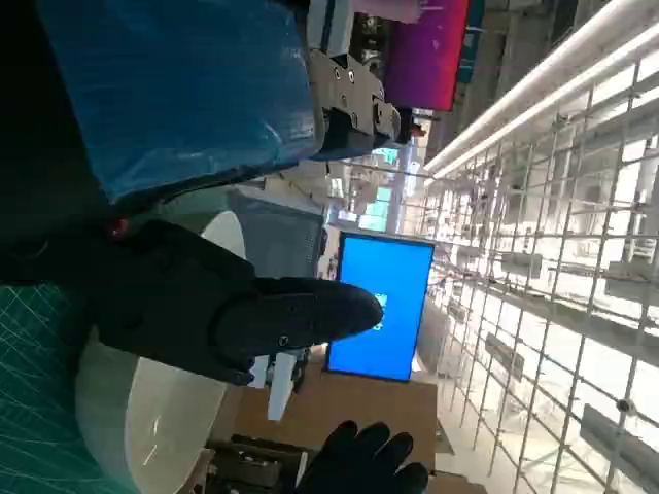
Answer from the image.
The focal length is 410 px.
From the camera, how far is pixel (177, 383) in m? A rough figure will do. Approximately 0.4 meters.
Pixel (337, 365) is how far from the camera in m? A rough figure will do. The depth is 1.7 meters.
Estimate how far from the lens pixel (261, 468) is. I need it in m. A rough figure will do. Roughly 3.2 meters.
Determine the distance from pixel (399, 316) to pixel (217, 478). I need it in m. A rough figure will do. It's about 2.4 meters.
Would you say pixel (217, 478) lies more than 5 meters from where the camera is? No.
